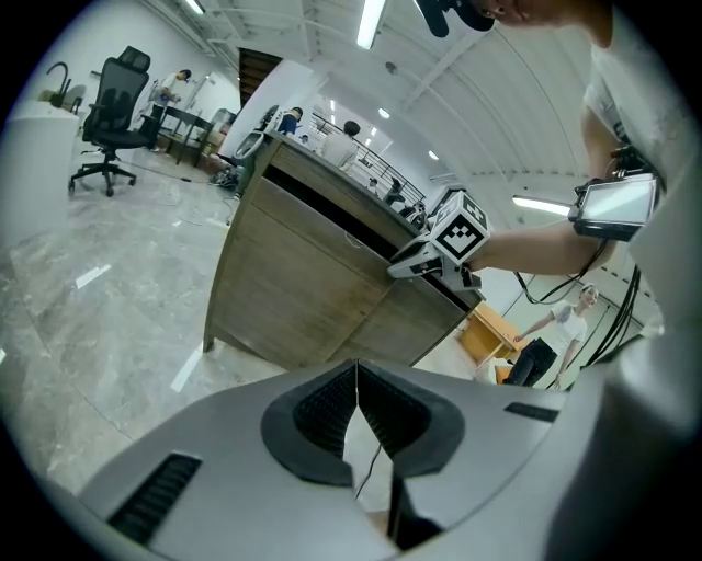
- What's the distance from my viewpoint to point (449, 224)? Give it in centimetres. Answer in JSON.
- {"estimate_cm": 20.3}
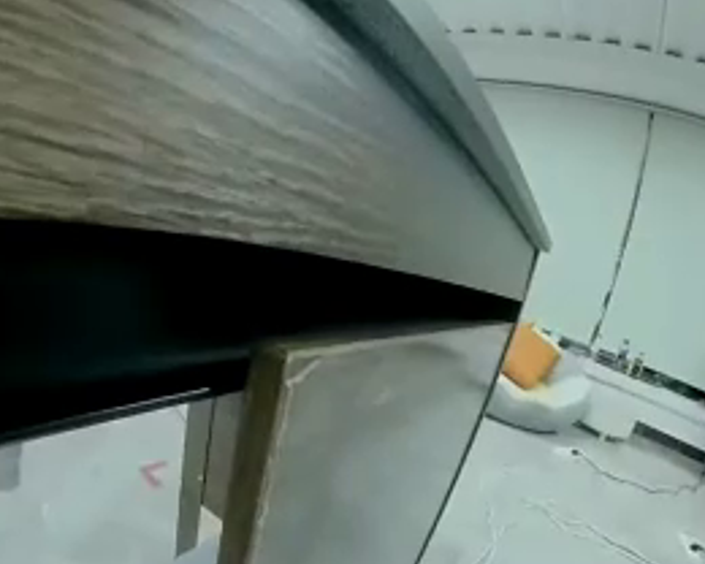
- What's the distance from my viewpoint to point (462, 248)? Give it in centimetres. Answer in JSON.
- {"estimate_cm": 19.6}
